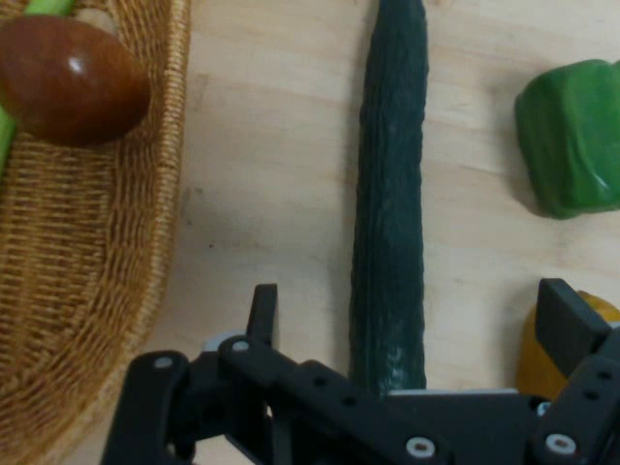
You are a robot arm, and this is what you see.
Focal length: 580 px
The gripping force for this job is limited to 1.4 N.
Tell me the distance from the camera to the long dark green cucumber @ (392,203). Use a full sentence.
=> The depth of the long dark green cucumber @ (392,203) is 30 centimetres.
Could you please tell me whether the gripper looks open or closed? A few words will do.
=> It looks open
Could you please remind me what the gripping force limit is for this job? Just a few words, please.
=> 1.4 N
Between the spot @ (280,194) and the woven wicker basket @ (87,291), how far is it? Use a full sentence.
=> The 3D distance between the woven wicker basket @ (87,291) and the spot @ (280,194) comes to 12 centimetres.
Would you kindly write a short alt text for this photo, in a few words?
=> Robot gripper above a cucumber beside a basket
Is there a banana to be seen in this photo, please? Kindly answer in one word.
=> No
